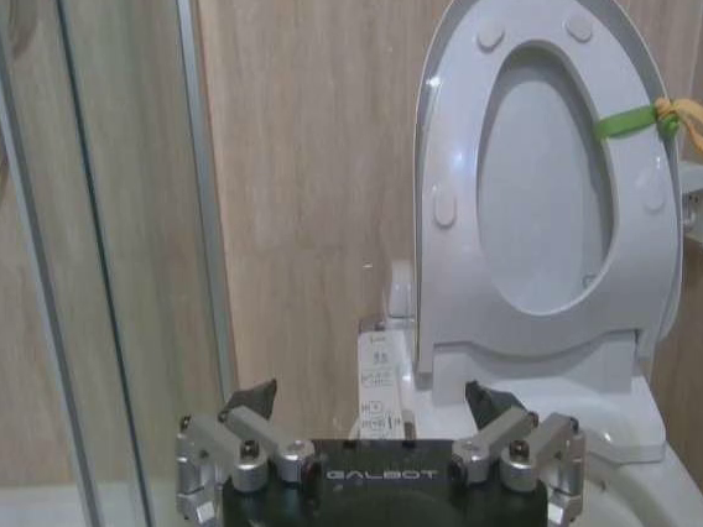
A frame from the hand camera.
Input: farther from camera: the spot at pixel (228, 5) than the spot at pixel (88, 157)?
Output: yes
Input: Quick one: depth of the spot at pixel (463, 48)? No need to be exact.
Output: 578 millimetres
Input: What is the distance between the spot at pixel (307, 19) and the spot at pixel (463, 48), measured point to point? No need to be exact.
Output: 346 millimetres
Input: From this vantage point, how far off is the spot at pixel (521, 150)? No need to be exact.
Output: 599 millimetres
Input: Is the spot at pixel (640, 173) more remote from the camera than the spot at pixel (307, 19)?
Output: no
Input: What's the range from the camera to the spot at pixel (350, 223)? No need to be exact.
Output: 844 millimetres
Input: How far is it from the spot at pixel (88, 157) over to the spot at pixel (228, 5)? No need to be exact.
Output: 442 millimetres
